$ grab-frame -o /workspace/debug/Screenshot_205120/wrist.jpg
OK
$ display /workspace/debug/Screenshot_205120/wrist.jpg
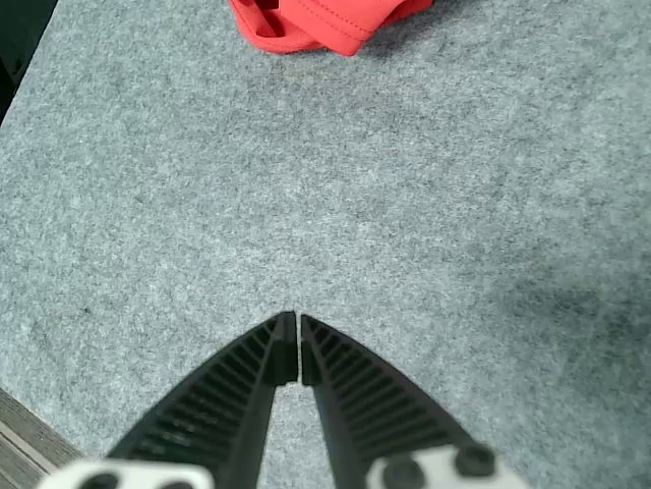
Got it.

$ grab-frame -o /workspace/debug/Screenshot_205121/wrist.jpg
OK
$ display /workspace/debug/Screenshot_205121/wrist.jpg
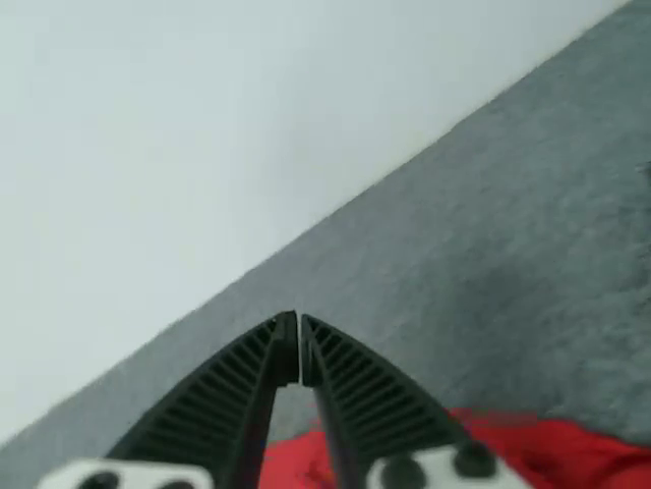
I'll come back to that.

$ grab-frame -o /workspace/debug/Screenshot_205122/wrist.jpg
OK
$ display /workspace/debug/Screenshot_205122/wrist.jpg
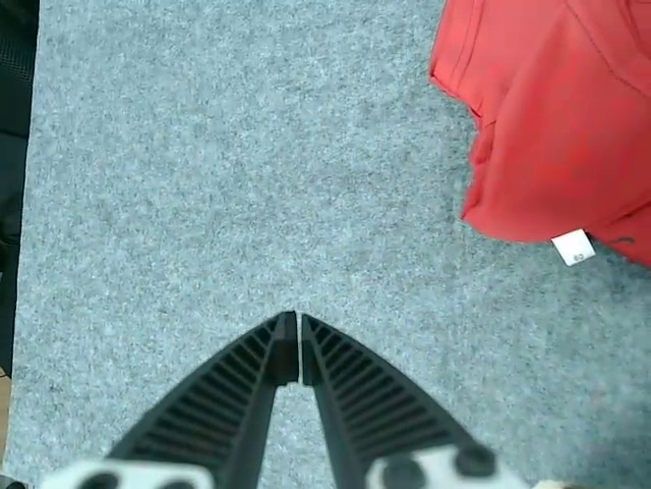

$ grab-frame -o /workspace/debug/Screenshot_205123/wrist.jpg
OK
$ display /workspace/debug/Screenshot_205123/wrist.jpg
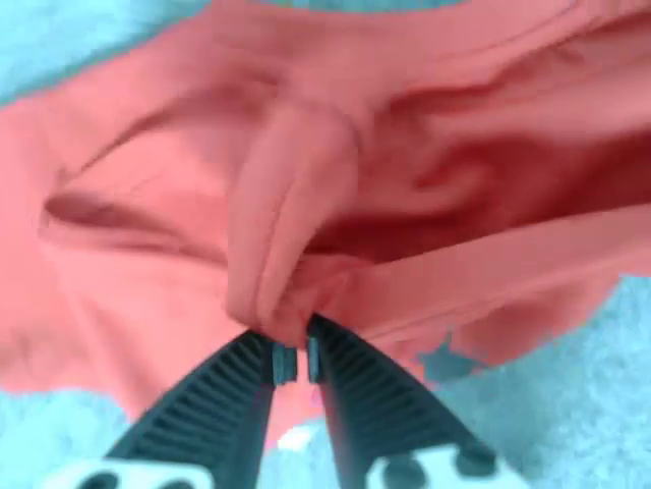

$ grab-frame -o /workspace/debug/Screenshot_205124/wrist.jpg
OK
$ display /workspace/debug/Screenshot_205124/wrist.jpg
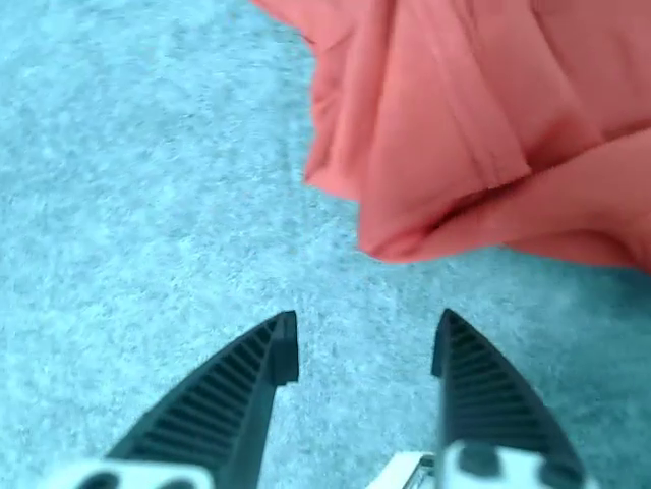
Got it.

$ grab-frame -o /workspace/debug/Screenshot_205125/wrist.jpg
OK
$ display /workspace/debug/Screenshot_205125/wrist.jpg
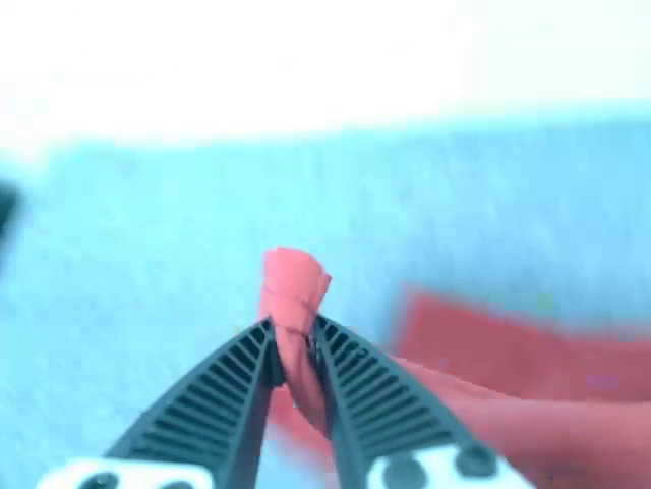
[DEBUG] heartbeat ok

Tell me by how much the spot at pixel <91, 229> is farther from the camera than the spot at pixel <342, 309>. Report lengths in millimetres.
My estimate is 108 mm.

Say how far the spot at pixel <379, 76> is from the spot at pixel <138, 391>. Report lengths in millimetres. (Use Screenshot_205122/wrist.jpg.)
I'd say 292 mm.

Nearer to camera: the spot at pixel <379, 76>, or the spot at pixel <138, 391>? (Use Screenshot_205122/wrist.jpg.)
The spot at pixel <379, 76>.

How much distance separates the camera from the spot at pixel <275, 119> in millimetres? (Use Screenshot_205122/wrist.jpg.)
I'd estimate 327 mm.

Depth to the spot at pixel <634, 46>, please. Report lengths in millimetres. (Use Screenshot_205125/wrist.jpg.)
The depth is 416 mm.

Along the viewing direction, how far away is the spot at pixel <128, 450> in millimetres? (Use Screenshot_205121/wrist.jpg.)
Depth: 82 mm.

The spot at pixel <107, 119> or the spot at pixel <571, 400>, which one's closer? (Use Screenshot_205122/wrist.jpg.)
That's the spot at pixel <571, 400>.

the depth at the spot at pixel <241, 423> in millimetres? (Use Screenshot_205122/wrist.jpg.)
Roughly 90 mm.

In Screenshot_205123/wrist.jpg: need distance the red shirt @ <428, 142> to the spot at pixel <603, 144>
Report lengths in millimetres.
Approximately 59 mm.

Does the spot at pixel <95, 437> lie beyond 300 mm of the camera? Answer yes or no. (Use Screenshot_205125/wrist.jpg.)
yes

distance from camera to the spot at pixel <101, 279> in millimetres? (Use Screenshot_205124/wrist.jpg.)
258 mm.

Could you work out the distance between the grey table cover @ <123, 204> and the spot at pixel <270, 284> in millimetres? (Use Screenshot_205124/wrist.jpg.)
It's about 94 mm.

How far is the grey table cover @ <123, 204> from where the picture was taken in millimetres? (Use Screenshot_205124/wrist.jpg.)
About 253 mm.

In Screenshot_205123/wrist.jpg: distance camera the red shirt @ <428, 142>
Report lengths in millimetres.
It's about 160 mm away.

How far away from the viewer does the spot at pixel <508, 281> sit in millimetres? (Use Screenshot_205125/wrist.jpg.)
Looks like 396 mm.

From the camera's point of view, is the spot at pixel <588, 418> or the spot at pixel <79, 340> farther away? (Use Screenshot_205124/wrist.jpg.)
The spot at pixel <79, 340>, by depth.

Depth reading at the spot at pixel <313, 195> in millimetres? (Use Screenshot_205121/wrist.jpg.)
Depth: 527 mm.

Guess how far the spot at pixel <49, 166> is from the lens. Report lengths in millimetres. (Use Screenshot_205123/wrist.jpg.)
Estimated at 169 mm.

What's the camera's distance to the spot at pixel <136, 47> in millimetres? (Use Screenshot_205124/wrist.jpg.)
About 247 mm.

